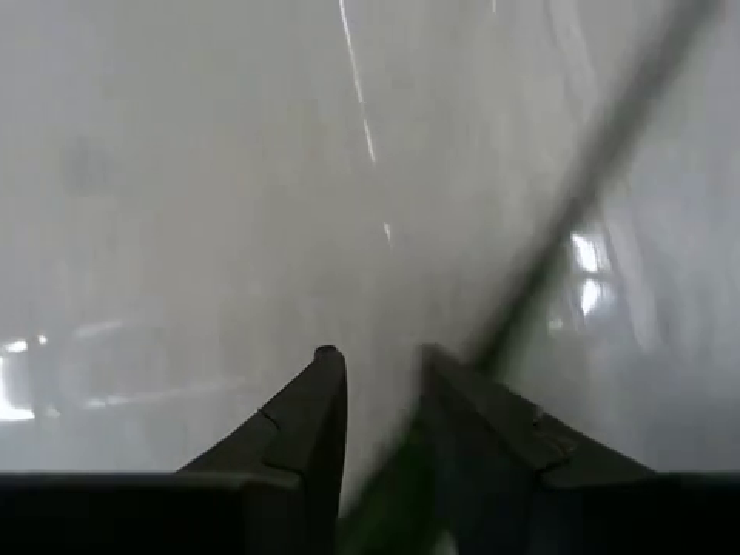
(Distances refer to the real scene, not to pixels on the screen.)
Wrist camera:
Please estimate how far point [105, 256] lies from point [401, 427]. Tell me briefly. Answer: My estimate is 10.1cm.
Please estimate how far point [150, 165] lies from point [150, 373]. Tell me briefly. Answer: My estimate is 6.2cm.
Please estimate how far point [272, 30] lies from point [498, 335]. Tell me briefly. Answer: My estimate is 10.6cm.
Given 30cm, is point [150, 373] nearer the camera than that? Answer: yes
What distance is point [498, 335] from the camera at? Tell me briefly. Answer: 12.3cm.
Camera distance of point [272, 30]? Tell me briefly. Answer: 14.2cm from the camera.
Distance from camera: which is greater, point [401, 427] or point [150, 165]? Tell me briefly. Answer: Point [150, 165] is further away.
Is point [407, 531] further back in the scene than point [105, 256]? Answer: no
